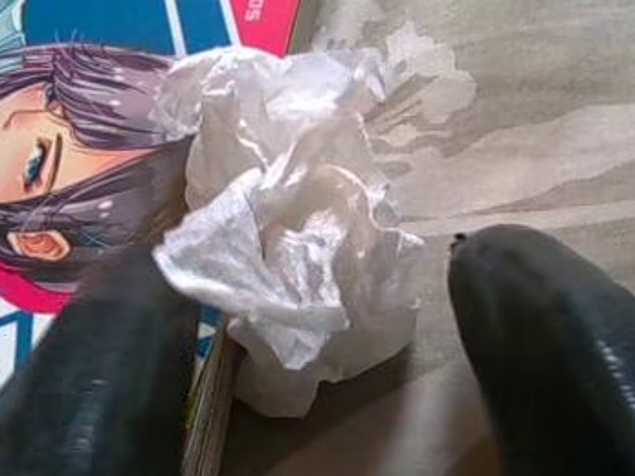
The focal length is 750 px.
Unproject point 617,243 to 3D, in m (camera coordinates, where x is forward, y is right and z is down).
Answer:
(0.122, 0.050, 0.001)

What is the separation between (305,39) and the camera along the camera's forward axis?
14.1 centimetres

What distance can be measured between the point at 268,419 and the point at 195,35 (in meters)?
0.071

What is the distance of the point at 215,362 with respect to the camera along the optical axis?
4.03 inches

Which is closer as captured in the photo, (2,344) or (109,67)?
(2,344)

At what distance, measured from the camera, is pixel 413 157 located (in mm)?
133

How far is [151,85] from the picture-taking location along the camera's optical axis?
133 mm

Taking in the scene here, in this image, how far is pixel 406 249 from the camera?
0.369 feet

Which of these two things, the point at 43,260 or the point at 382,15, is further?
the point at 382,15

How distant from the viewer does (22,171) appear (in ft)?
0.417

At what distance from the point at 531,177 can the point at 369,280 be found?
0.038m

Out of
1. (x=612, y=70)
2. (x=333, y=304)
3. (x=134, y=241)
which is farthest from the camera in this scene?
(x=612, y=70)

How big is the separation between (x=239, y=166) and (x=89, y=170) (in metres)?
0.031

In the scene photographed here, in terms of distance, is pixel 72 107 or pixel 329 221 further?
pixel 72 107

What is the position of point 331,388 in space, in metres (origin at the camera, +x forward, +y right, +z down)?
(0.117, 0.002, 0.024)

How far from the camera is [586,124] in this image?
0.434 feet

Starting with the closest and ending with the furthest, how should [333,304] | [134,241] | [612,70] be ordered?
[333,304] < [134,241] < [612,70]

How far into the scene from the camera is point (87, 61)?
0.138 meters

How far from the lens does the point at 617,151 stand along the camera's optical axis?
129mm

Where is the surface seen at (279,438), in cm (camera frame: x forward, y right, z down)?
(11.5, -0.6, 3.2)

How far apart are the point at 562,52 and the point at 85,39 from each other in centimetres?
8.9

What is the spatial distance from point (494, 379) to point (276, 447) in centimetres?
3.6

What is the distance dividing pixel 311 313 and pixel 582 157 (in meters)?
0.063
